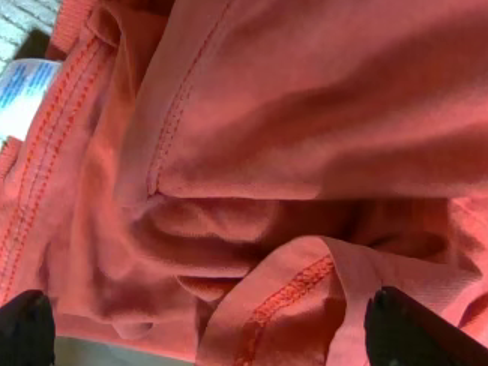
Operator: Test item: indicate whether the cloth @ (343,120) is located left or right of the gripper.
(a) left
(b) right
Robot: (b) right
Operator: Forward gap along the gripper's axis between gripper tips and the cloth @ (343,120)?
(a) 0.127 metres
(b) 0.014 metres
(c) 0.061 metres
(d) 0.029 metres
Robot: (c) 0.061 metres
